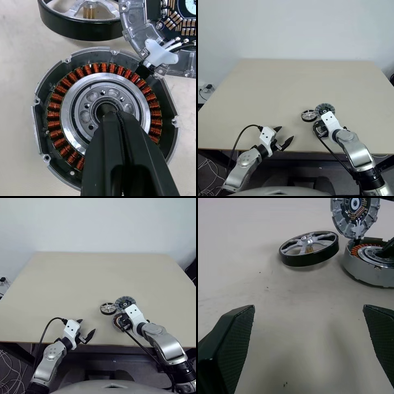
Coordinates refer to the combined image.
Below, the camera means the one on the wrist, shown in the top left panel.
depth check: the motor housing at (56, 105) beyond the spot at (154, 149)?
Yes.
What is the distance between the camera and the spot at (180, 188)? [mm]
119 mm.
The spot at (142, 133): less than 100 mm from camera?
Yes.
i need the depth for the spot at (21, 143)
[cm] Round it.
12 cm.
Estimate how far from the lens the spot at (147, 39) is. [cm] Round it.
10 cm.
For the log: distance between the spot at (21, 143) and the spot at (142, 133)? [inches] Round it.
4 in.
